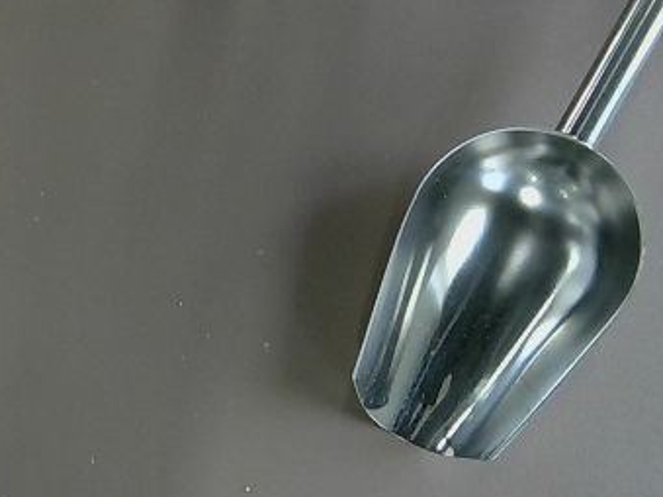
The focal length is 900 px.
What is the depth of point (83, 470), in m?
0.404
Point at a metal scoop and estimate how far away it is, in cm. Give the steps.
Position in the image: (515, 263)
Opposite edges: (458, 147), (640, 238)
Size in pixels = √((640 - 458)² + (238 - 147)²) = 203 px
Real size ≈ 8.2 cm
Distance = focal length · real size / size in pixels = 900 · 8.2 / 203 = 36.4 cm
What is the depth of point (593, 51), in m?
0.427
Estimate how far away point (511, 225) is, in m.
0.394
